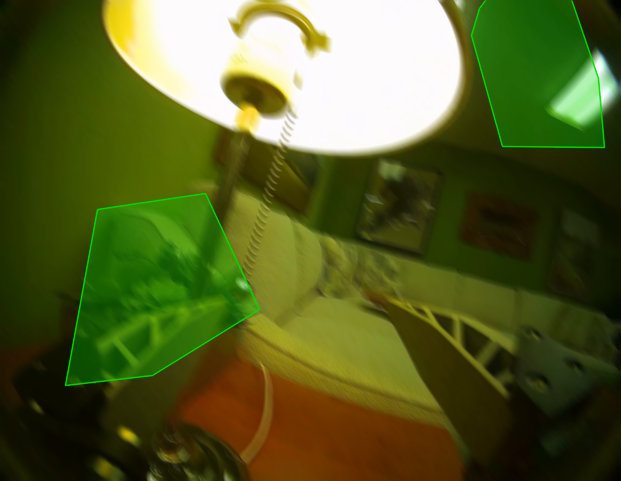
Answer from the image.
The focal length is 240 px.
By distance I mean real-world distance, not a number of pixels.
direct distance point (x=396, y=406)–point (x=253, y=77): 500 millimeters.
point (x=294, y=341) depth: 477 millimeters.
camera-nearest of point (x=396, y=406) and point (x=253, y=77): Point (x=253, y=77).
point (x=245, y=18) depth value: 130 millimeters.
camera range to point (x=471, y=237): 2481 millimeters.
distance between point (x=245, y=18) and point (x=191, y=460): 323 millimeters.
